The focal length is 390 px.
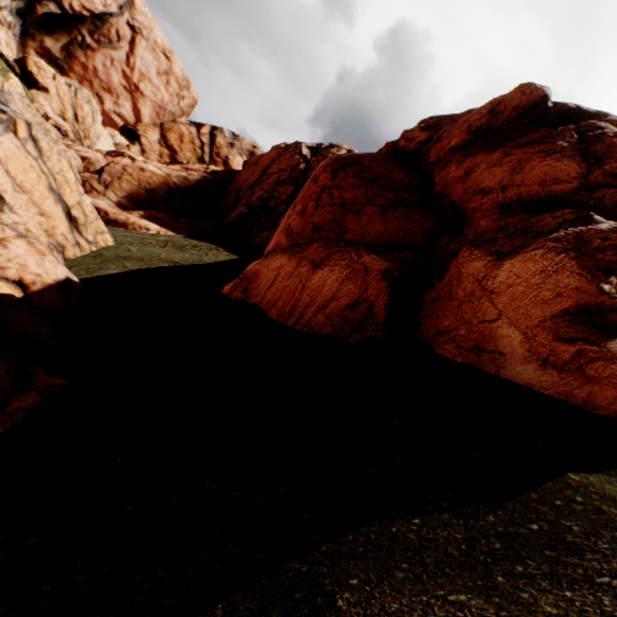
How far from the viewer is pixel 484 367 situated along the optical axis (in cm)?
724

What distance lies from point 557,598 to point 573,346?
13.0 feet

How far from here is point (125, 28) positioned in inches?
1914

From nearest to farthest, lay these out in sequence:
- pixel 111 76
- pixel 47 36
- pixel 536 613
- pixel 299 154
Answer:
pixel 536 613, pixel 299 154, pixel 47 36, pixel 111 76

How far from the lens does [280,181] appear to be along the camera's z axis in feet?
100

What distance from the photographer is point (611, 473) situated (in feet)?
14.7

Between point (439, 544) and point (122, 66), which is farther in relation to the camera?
point (122, 66)

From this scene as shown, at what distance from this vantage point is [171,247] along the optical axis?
22233mm

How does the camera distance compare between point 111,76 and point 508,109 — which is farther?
point 111,76

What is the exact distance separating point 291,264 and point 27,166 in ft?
41.2

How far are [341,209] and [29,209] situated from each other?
12867 mm

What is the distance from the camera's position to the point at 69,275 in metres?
14.6

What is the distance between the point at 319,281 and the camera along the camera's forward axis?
10.8 meters

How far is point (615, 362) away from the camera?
5.53 m

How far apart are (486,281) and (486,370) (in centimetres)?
167

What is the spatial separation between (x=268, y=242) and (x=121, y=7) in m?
42.6

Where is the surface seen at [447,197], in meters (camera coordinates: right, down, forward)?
(3.88, -3.13, 10.86)

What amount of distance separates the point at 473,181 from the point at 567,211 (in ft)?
9.25

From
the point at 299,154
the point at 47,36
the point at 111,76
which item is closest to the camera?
the point at 299,154

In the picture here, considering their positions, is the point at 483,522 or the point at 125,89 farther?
the point at 125,89

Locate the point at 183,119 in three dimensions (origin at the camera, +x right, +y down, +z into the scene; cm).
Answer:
(-1919, -2935, 5942)

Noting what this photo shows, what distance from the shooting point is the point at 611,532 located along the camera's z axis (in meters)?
3.59

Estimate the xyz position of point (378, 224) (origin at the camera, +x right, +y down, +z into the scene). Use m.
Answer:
(2.08, -2.55, 11.64)
